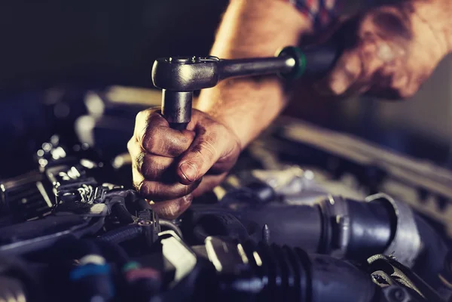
the spot at x=116, y=257 z distance from camera:
0.482 metres
the black hose at x=122, y=234 z distance from camera:
0.514 metres
the metal hose clamp at x=403, y=232 z distance from camera:
0.610 metres
the spot at x=284, y=238 z distance from camera:
0.603 metres
the spot at x=412, y=258 z distance from camera:
0.616 metres
the spot at x=330, y=212 z distance from camera:
0.617 metres
spatial distance the metal hose clamp at x=403, y=232 to the black hose at x=122, y=234:
0.264 metres
